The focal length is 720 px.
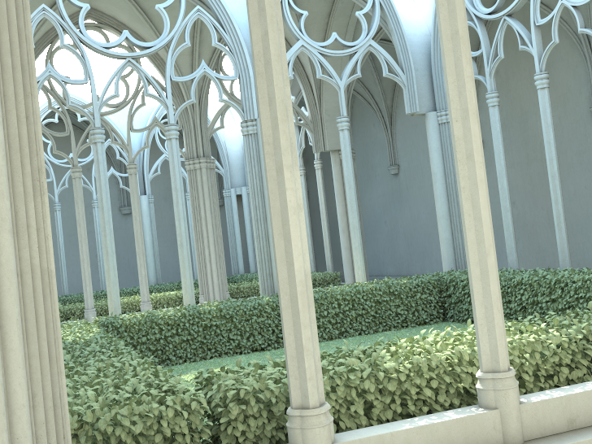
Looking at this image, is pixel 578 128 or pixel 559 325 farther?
pixel 578 128

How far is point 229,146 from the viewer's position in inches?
1058

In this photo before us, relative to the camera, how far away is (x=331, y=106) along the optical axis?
60.8ft

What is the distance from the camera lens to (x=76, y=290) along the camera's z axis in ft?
92.6

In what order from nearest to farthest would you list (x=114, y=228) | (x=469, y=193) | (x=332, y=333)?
1. (x=469, y=193)
2. (x=332, y=333)
3. (x=114, y=228)

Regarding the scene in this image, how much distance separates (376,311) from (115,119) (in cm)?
1656

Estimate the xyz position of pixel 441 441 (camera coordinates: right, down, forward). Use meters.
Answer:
(0.86, 1.30, 4.33)

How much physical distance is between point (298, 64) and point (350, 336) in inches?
339

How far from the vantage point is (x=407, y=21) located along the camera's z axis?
1484 centimetres

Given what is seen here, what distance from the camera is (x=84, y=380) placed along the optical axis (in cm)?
504

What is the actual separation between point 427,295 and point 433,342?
7.46 metres

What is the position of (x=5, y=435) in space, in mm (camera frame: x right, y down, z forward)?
(-1335, 981, 3266)

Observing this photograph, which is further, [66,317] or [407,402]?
[66,317]

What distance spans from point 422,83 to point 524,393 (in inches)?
400

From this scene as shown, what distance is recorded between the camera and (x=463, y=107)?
4587 mm

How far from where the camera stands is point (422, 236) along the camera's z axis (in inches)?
926

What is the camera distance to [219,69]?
1778cm

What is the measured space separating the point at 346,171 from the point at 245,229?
13372 millimetres

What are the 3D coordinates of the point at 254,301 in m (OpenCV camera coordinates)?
(-0.69, 1.33, 12.14)

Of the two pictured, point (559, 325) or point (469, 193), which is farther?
point (559, 325)

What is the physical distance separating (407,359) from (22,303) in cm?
258

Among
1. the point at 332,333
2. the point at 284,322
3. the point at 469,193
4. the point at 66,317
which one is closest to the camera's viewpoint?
the point at 284,322

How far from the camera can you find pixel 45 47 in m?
16.3
